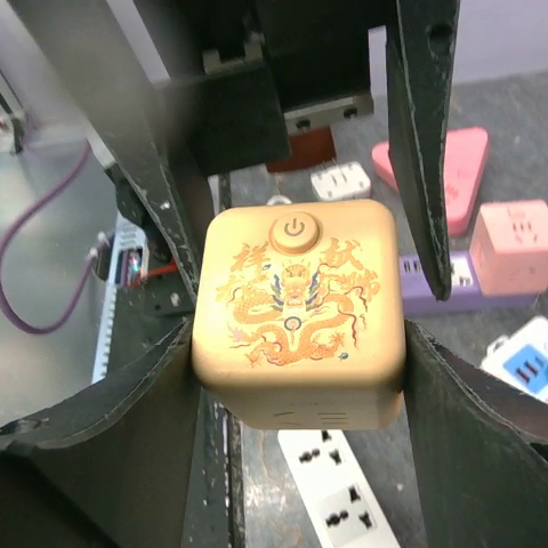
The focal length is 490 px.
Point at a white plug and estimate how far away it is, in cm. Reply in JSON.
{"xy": [341, 183], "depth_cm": 58.8}
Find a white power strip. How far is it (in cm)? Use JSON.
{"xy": [336, 491], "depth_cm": 36.1}
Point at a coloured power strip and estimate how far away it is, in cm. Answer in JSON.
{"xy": [466, 299], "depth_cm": 46.6}
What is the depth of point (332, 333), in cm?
12.4
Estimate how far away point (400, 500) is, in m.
0.380
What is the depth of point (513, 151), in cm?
61.9
